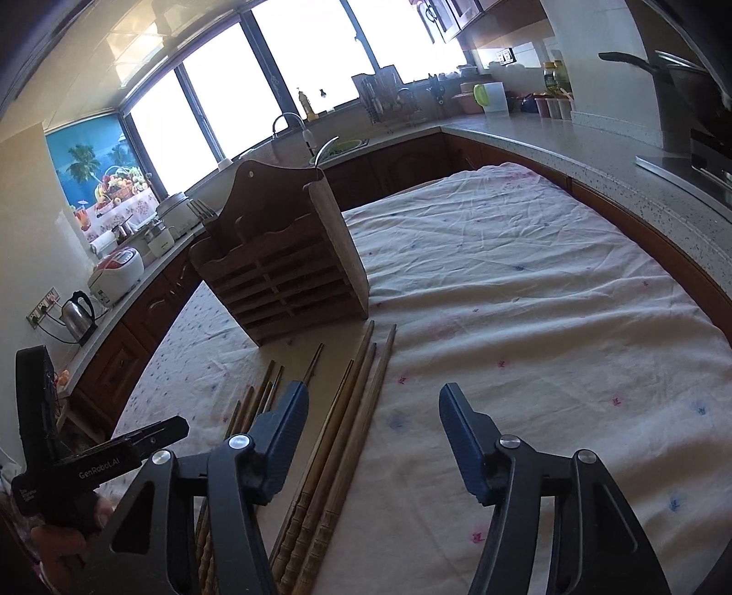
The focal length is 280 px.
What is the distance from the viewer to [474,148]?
0.741 meters

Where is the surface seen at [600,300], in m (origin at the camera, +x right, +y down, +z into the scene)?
(0.190, -0.012, 0.178)

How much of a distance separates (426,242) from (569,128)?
23.49 inches

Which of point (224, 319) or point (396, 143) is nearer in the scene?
point (224, 319)

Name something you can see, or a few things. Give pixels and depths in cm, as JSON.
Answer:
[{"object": "chopsticks", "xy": [352, 403], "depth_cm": 20.3}, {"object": "fork", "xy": [201, 211], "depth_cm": 26.1}]

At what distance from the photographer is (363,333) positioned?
0.261m

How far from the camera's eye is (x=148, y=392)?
330mm

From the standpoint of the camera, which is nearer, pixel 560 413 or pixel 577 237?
pixel 560 413

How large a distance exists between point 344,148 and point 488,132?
0.900m

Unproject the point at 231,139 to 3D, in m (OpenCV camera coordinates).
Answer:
(-1.053, -1.307, 1.621)

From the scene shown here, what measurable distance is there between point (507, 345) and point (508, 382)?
3.2 cm

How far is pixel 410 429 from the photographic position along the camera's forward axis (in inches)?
6.83

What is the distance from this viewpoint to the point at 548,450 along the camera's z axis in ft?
0.409

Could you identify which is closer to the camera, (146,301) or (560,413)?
(560,413)

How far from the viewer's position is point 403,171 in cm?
116.6

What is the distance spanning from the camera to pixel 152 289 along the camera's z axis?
1.007 m

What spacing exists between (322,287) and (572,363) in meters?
0.217

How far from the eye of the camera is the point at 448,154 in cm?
109.2
